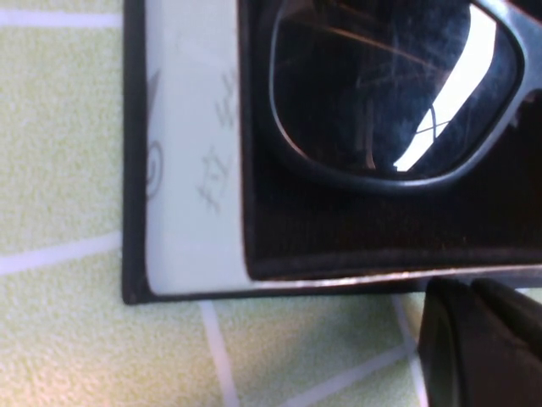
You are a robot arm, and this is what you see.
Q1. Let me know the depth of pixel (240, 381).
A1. about 0.098 meters

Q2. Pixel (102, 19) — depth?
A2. about 0.097 meters

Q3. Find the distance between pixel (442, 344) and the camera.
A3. about 0.094 meters

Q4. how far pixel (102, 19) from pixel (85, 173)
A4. about 0.030 meters

